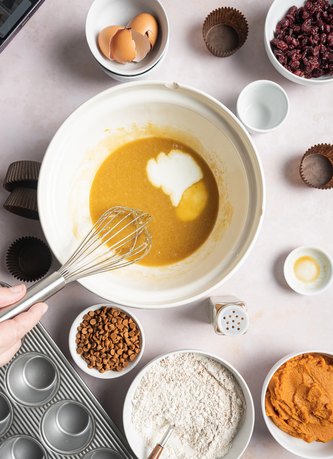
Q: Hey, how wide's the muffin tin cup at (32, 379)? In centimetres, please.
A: about 7.2 centimetres
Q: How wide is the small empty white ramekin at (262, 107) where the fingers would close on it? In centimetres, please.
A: about 7.1 centimetres
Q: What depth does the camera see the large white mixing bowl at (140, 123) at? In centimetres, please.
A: about 50.3 centimetres
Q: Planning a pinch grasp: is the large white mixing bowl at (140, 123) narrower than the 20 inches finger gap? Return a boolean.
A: true
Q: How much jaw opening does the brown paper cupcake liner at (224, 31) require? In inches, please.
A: about 2.7 inches
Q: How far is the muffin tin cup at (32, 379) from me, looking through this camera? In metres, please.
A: about 0.546 metres
